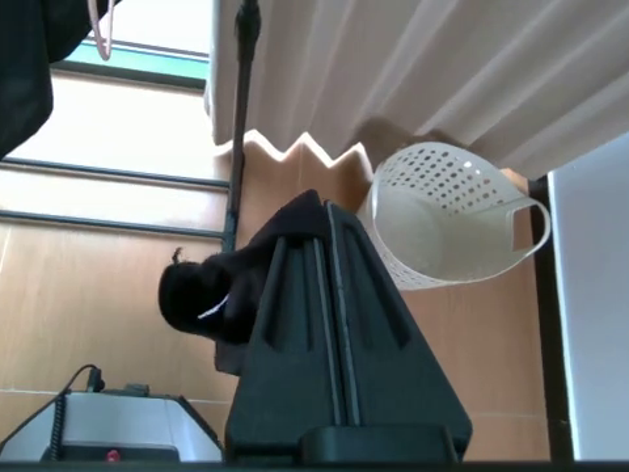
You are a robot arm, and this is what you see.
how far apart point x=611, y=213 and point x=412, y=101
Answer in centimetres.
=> 67.6
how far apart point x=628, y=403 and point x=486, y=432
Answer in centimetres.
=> 38.4
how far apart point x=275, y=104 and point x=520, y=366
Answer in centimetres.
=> 114.4
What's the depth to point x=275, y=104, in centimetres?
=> 114.8
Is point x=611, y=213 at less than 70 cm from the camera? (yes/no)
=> No
